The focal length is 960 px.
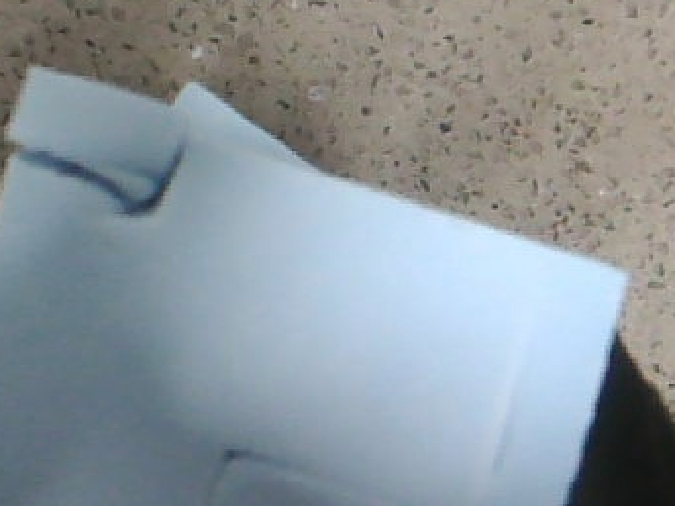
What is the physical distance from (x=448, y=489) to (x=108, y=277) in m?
0.037

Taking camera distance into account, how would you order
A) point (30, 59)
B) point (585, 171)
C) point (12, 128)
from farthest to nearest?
point (585, 171), point (30, 59), point (12, 128)

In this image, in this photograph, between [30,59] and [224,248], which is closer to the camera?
[224,248]

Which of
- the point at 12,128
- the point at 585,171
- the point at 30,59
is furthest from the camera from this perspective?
the point at 585,171

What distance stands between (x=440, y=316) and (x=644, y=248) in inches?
5.73

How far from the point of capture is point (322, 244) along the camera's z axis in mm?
90

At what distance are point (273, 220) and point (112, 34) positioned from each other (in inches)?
5.09

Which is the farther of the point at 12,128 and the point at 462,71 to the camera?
the point at 462,71

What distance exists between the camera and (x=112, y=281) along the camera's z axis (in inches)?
3.44

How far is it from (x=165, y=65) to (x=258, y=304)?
0.420 feet

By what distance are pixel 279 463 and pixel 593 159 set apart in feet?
0.494

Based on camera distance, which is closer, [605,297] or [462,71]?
[605,297]

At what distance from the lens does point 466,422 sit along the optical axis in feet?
0.301

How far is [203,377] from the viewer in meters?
0.089

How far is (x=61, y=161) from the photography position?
0.286ft

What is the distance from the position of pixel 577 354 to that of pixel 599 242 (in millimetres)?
135

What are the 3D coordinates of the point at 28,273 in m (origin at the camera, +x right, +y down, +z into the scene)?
(-0.028, 0.002, 0.087)

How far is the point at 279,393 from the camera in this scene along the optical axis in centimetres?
9.0

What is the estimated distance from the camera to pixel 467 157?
21.6 centimetres

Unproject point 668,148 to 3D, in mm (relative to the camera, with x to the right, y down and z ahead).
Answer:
(74, -24, 223)

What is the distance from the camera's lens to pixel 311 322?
0.090 metres

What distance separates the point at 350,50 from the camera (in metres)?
0.211

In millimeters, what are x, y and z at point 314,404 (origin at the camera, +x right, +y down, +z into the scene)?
(-2, 14, 90)
